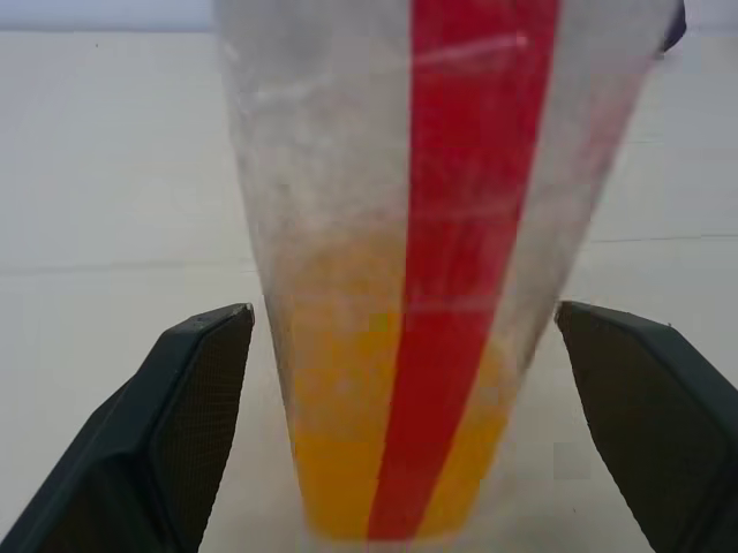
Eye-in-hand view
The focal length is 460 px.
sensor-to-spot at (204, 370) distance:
7.2 cm.
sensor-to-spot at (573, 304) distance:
9.7 cm.
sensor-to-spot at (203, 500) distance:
7.0 cm.
